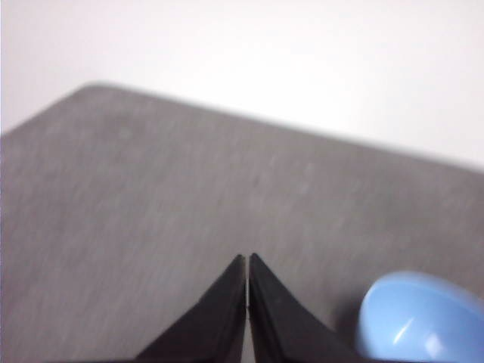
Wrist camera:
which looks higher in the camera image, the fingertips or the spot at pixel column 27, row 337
The fingertips are higher in the camera image.
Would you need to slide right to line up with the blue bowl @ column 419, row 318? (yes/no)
Yes.
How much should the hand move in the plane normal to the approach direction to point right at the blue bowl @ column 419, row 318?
Shift 15.5 centimetres to the right and 15.5 centimetres down.
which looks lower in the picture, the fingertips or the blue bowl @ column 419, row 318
The blue bowl @ column 419, row 318 is lower in the picture.
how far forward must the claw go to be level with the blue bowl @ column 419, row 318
14.5 centimetres in the pointing direction.
